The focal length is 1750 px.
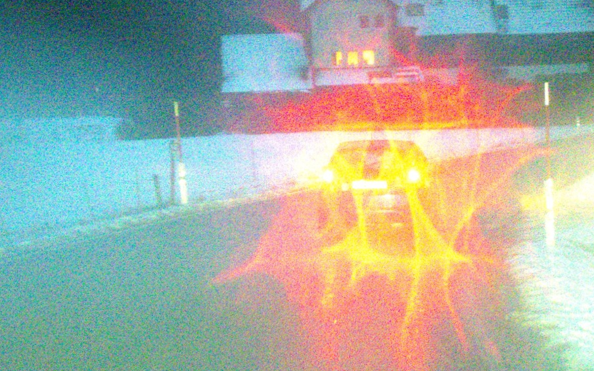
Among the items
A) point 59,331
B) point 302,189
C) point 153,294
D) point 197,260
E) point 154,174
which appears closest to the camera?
point 59,331

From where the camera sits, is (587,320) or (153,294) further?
(153,294)

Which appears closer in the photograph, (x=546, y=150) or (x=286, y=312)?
(x=286, y=312)

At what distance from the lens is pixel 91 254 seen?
2333 cm

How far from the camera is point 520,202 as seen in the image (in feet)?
79.0

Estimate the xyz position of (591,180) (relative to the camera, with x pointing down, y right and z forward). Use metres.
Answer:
(-0.07, 4.02, 23.97)

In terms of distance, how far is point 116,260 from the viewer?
21.8m

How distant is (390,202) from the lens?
25.4m

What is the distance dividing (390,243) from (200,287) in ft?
25.3

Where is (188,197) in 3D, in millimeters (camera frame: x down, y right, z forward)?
(247, -2284, 36648)

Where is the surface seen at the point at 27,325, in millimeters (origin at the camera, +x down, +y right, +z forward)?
(1204, -2327, 15027)

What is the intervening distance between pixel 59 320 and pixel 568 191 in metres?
10.7

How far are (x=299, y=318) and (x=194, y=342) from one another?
1.95m

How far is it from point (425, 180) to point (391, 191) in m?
0.52

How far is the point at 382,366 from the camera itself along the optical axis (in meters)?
12.6

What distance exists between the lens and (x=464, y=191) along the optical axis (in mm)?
25279

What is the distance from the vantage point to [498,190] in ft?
79.6

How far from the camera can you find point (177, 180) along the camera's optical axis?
120 feet

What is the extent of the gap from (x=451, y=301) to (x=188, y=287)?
2777 millimetres

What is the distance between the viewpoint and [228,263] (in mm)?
22310

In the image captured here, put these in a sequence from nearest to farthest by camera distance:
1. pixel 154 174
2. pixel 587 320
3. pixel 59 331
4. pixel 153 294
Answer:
pixel 59 331, pixel 587 320, pixel 153 294, pixel 154 174

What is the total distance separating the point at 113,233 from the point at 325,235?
4.19 m

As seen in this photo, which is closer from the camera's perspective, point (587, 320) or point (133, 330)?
point (133, 330)
